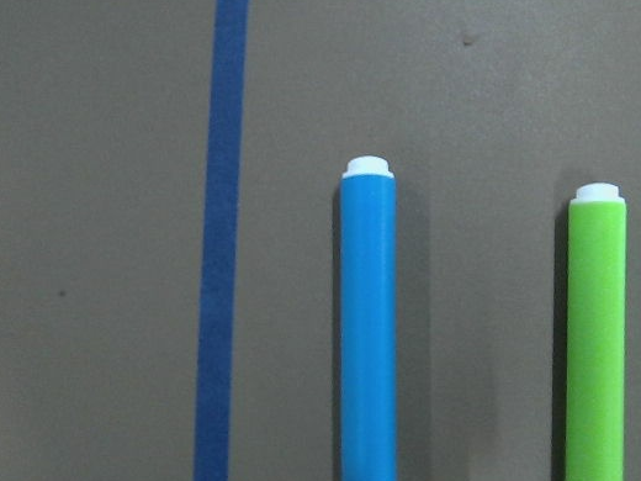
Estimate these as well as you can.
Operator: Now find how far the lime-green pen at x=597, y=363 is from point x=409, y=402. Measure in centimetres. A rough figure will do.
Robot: 5 cm
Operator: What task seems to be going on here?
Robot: It isn't certain, but the camera may be lining up to pick up one of the pens.
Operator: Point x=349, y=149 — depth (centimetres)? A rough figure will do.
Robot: 17 cm
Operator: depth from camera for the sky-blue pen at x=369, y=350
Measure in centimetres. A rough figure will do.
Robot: 16 cm
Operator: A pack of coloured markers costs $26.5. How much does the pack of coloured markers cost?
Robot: $26.5
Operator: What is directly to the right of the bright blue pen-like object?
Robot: A lime-green pen-like object
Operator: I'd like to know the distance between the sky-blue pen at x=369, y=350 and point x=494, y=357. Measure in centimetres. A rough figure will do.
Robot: 4 cm
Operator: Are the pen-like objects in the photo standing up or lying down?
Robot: They are lying down on the surface.
